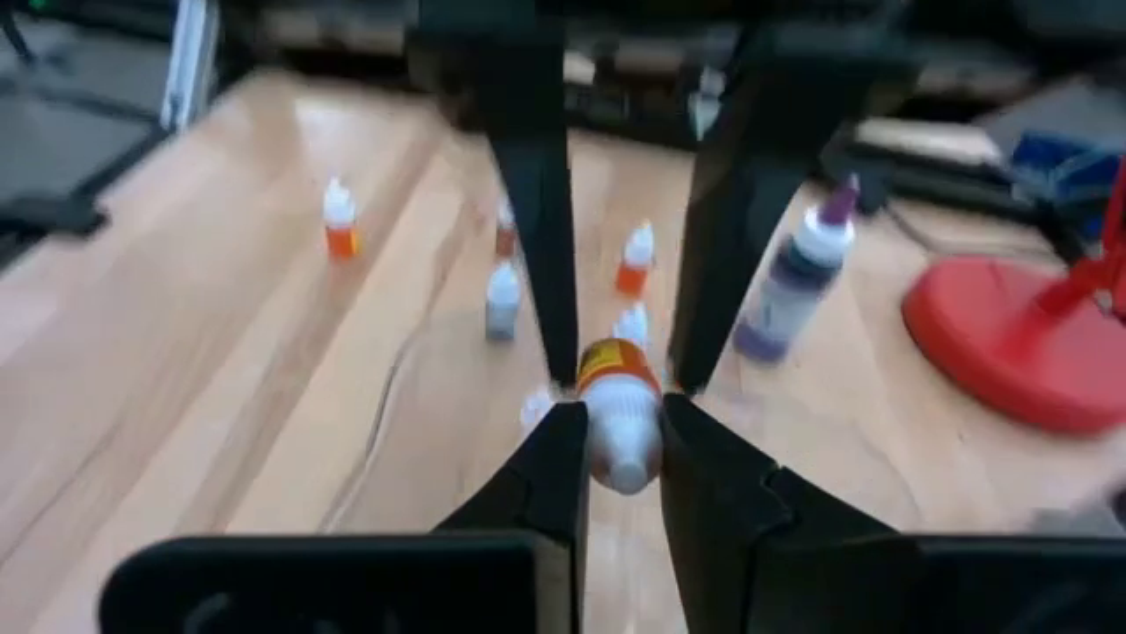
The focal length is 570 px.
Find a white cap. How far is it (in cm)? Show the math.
Pixel: (338, 196)
Edge pixels: (338, 180), (338, 226)
Apparent size = 226 - 180 = 46 px
Physical size ~ 2.9 cm
Distance = focal length * physical size / apparent size = 570 * 2.9 / 46 = 35.9 cm
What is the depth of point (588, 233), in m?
0.41
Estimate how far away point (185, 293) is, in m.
0.33
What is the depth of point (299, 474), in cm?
26.5
